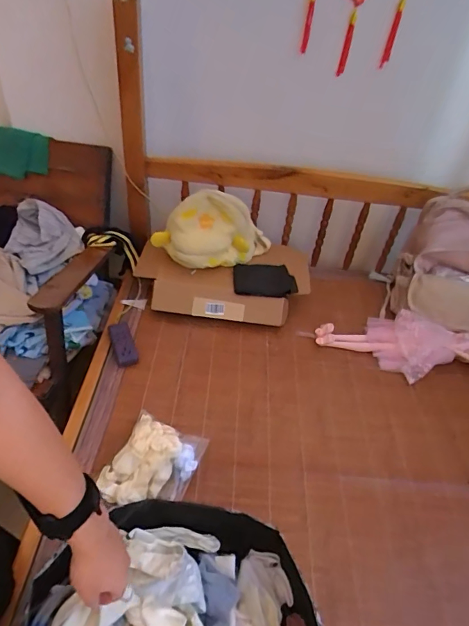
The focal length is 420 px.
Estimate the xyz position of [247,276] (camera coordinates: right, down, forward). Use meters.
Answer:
(0.036, -0.103, 1.187)

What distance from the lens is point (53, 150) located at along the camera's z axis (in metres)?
1.238

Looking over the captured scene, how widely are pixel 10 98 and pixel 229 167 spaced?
661 mm

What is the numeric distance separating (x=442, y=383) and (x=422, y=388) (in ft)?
0.188

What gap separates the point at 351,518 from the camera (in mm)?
792

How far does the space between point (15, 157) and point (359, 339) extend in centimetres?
115.2

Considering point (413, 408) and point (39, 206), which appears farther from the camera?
point (39, 206)

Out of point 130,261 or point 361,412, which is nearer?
point 361,412

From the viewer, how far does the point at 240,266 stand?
1202 mm

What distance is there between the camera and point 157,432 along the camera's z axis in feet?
2.781

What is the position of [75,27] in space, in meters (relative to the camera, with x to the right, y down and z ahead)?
(-0.381, -0.687, 1.007)

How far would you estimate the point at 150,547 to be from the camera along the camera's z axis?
23.53 inches

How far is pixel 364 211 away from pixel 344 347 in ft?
1.426

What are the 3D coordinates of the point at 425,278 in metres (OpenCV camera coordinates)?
(0.535, -0.096, 1.171)

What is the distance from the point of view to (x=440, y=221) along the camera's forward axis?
3.551 ft

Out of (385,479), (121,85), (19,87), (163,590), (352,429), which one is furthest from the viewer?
(19,87)

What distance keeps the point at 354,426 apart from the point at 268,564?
37.2 centimetres

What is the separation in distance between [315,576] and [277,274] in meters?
0.732

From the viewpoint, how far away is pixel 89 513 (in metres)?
0.396

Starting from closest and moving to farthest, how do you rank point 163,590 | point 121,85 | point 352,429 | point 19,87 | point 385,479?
point 163,590
point 385,479
point 352,429
point 121,85
point 19,87

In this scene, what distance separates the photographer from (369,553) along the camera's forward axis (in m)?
0.749

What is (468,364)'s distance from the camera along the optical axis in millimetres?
1111

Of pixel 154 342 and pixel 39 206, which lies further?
pixel 39 206
